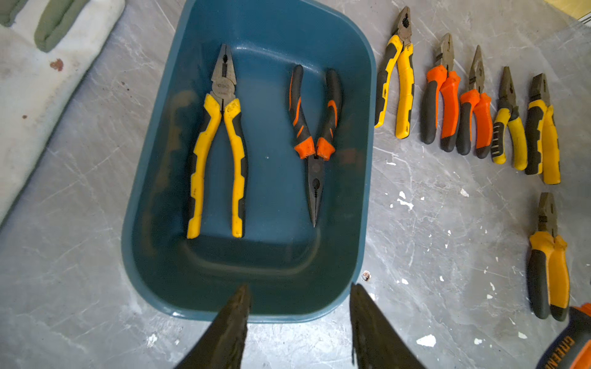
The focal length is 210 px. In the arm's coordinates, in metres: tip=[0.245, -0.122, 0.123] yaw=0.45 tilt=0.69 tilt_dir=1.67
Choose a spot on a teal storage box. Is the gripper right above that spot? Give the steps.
Teal storage box: pixel (298, 263)
Going straight down, the gripper lands at: (266, 253)
Gap right in the image ≈ 0.033 m
Gap up in the image ≈ -0.010 m
Image right, in the arm's axes = (cos(yaw), sin(yaw)) = (cos(0.45), sin(0.45)) = (0.900, 0.435)
Image up, in the arm's axes = (-sin(yaw), cos(yaw)) = (-0.435, 0.900)
Move = gap right · image right + gap up · image up = 0.033 · (0.900, 0.435) + (-0.010) · (-0.435, 0.900) = (0.034, 0.005) m
Target = tip + move = (0.245, -0.122) + (0.034, 0.005) = (0.279, -0.117) m
Length of the move = √(0.034² + 0.005²) = 0.034 m
Lined up (within 0.02 m)? 0.034 ≥ 0.02, so no
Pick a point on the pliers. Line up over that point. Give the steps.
Pliers: pixel (220, 103)
Going straight down, the gripper lands at: (266, 253)
Gap right in the image ≈ -0.048 m
Gap up in the image ≈ 0.133 m
Image right, in the arm's axes = (cos(yaw), sin(yaw)) = (cos(0.45), sin(0.45)) = (0.900, 0.435)
Image up, in the arm's axes = (-sin(yaw), cos(yaw)) = (-0.435, 0.900)
Move = gap right · image right + gap up · image up = -0.048 · (0.900, 0.435) + 0.133 · (-0.435, 0.900) = (-0.101, 0.099) m
Target = tip + move = (0.245, -0.122) + (-0.101, 0.099) = (0.144, -0.023) m
Length of the move = √((-0.101)² + 0.099²) = 0.141 m
Lined up to begin with (within 0.02 m)? 0.141 ≥ 0.02, so no
